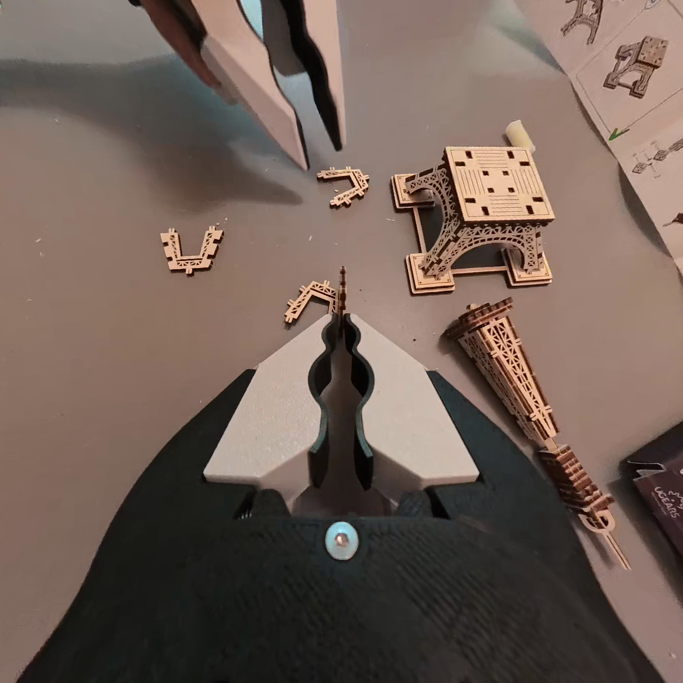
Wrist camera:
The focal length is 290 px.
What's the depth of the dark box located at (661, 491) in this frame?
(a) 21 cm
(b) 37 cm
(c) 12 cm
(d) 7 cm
(c) 12 cm
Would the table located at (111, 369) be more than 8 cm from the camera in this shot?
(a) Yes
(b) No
(a) Yes
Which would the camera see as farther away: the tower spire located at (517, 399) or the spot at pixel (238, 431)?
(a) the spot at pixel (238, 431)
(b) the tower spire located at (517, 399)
(b) the tower spire located at (517, 399)
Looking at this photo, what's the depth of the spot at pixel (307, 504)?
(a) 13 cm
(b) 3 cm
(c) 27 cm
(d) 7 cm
(a) 13 cm
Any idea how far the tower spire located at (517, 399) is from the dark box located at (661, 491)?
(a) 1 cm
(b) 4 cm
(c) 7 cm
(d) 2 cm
(c) 7 cm
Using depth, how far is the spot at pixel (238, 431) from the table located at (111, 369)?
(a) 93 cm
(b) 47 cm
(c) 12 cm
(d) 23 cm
(c) 12 cm
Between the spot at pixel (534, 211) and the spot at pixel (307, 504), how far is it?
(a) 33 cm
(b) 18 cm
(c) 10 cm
(b) 18 cm
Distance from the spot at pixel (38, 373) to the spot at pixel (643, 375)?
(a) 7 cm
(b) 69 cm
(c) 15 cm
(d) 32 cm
(d) 32 cm
